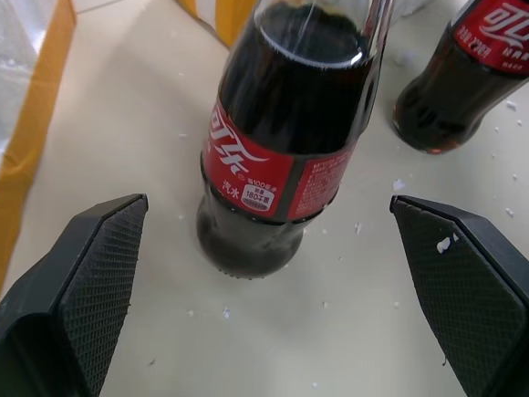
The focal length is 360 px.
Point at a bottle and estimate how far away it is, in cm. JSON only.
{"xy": [290, 114], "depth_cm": 10.1}
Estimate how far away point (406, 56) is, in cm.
29.8
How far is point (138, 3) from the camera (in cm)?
29.3
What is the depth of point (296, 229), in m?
0.145
